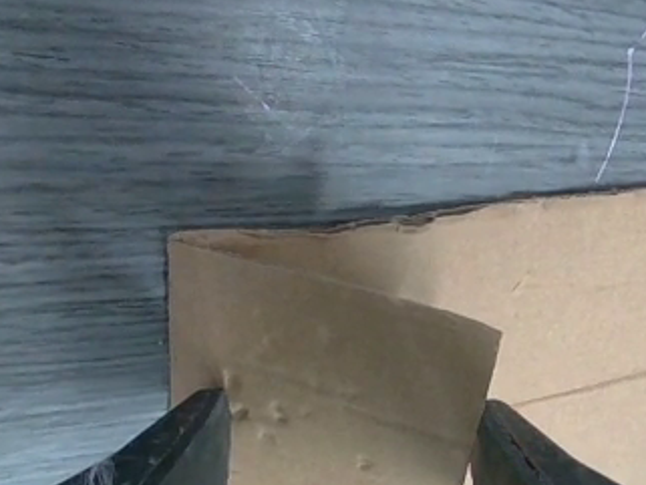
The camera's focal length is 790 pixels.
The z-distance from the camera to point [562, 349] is 19.4cm.
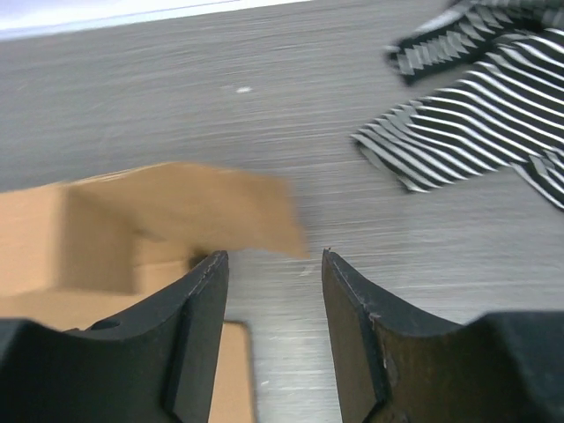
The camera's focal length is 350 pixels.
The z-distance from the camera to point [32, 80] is 42.5cm.
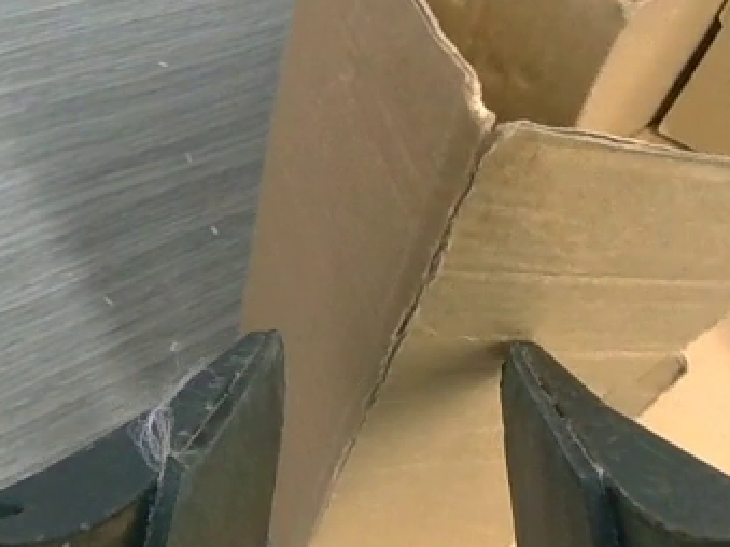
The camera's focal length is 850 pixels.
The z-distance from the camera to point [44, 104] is 27.5cm.
